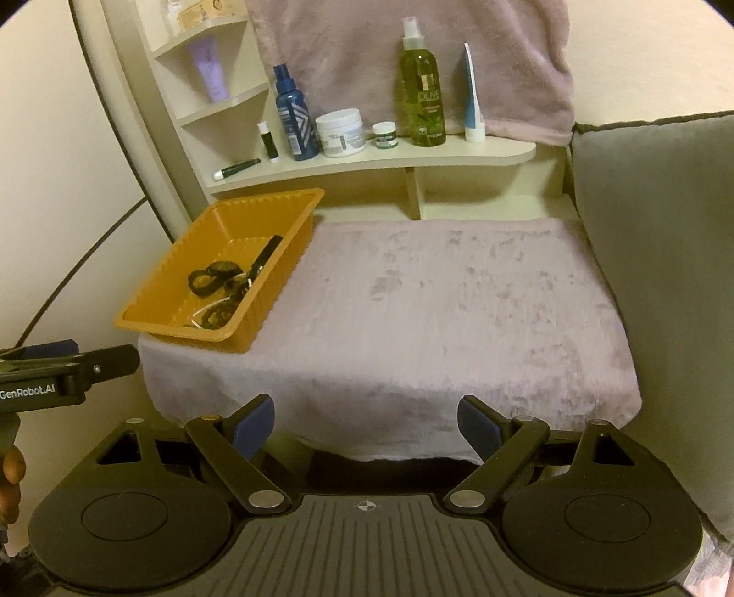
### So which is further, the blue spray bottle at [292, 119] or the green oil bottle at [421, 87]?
blue spray bottle

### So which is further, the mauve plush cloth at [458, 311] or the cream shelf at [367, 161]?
cream shelf

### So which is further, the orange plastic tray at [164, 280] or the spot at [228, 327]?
orange plastic tray at [164, 280]

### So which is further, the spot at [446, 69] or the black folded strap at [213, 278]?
black folded strap at [213, 278]

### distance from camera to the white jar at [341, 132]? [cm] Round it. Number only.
42

